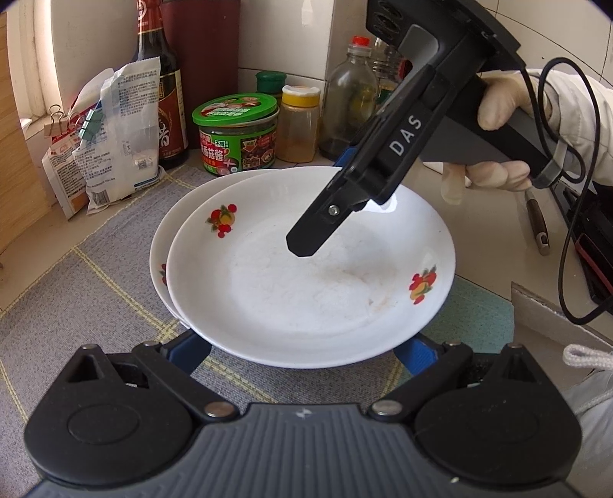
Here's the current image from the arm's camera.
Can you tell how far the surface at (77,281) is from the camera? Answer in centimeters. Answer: 20.6 cm.
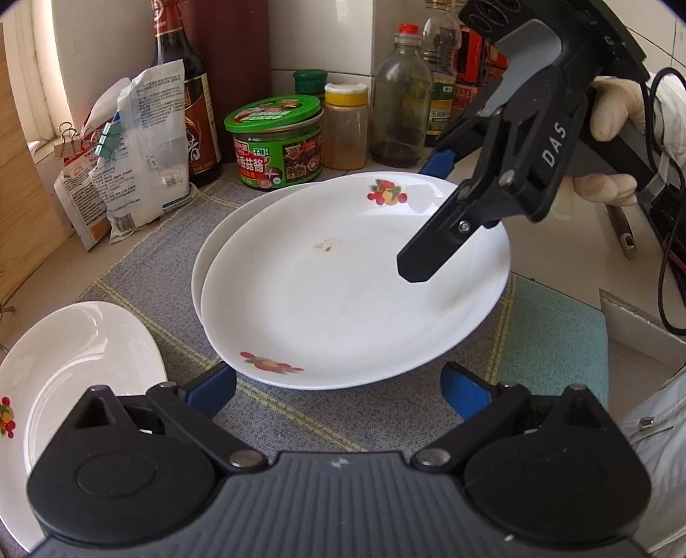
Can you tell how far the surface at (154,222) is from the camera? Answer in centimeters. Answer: 29.1 cm.
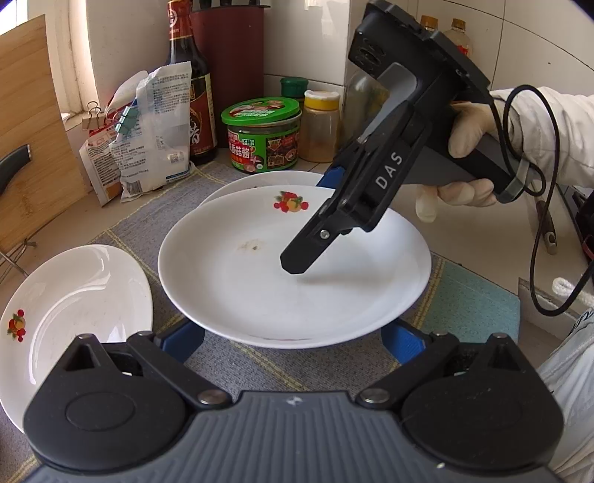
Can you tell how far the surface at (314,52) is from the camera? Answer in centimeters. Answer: 33.1 cm.
